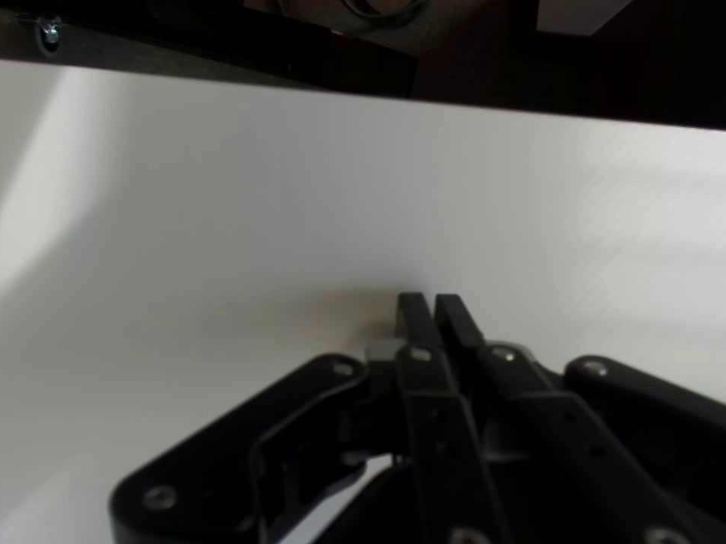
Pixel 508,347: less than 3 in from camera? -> No
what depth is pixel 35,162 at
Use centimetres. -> Around 16.7 cm.
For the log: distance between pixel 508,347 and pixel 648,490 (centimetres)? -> Approximately 5.4 cm.
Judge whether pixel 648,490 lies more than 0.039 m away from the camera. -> Yes
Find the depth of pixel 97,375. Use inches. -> 6.6 in from the camera.
